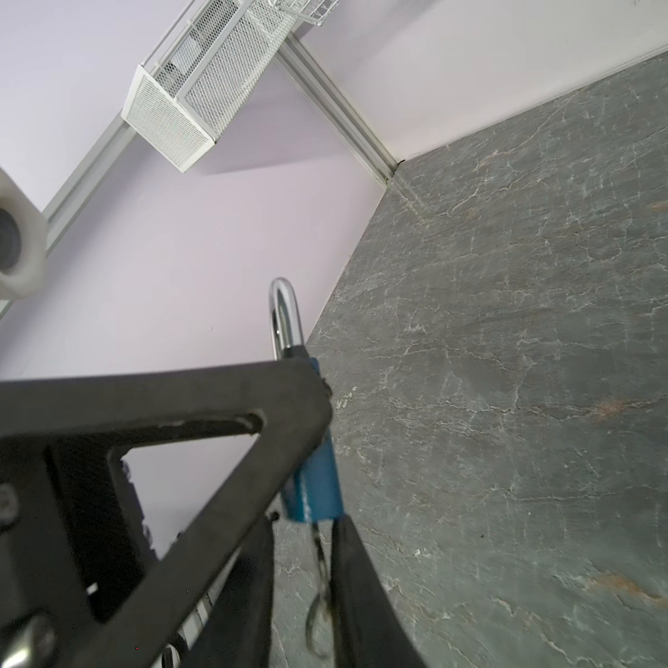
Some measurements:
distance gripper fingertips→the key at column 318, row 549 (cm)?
1.4 cm
